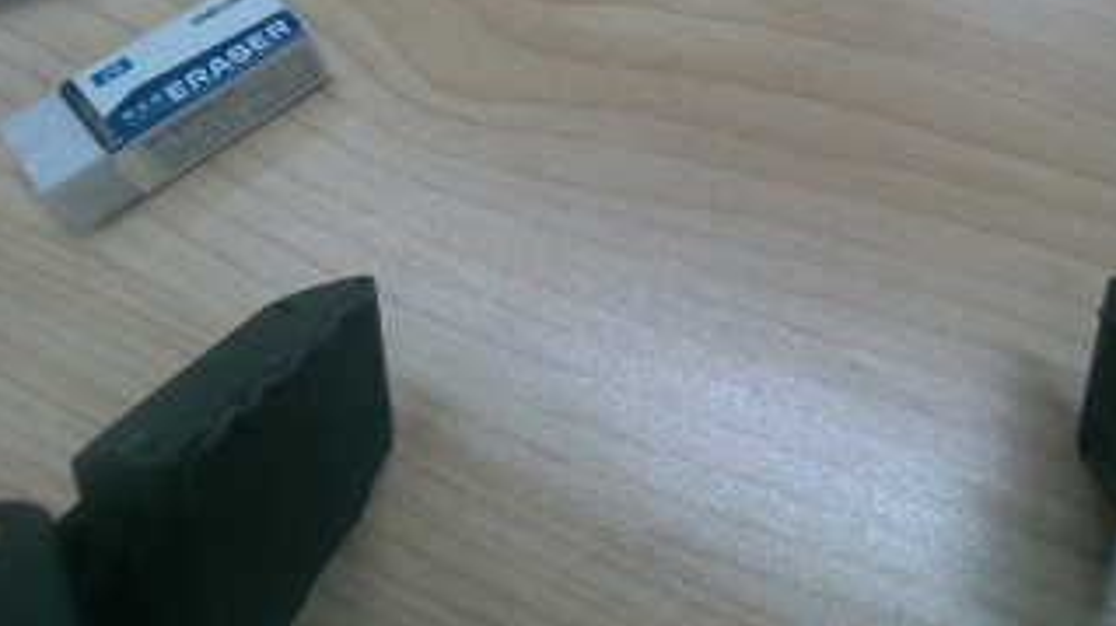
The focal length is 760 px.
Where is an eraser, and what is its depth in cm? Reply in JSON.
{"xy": [197, 82], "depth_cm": 11.3}
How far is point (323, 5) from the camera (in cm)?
13.5
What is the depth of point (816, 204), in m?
0.115
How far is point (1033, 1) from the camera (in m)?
0.134
